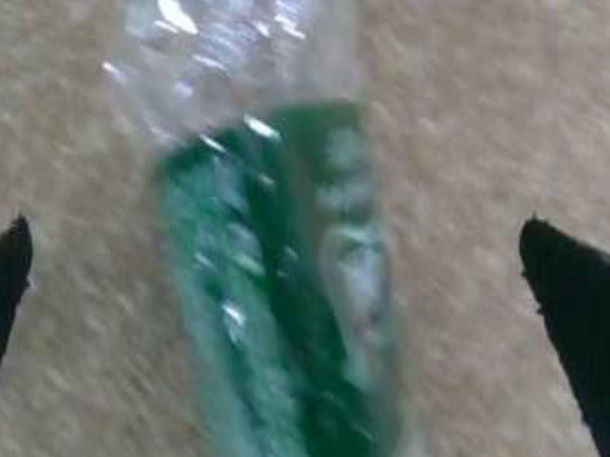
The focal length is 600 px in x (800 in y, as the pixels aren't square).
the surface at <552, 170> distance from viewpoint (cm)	20.5
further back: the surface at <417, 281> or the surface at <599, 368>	surface at <417, 281>
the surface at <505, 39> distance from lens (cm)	21.0
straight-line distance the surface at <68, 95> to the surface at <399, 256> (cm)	11.0
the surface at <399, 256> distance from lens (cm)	19.2
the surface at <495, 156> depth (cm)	20.3
